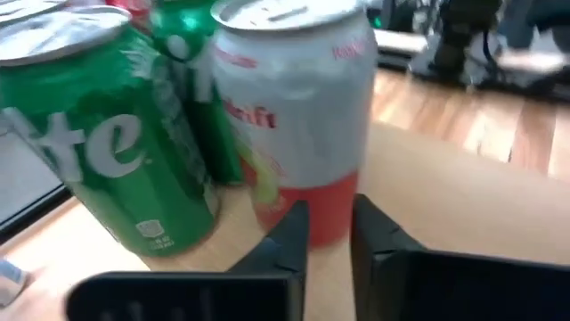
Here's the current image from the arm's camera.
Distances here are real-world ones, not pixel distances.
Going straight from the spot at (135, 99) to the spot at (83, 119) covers 19mm.
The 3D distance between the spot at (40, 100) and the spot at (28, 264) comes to 372mm.
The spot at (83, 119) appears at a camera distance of 102mm.
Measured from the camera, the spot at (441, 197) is 190mm away.
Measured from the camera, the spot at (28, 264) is 348mm away.
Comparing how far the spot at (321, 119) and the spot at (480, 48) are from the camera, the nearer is the spot at (321, 119).
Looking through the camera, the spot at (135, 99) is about 111mm away.
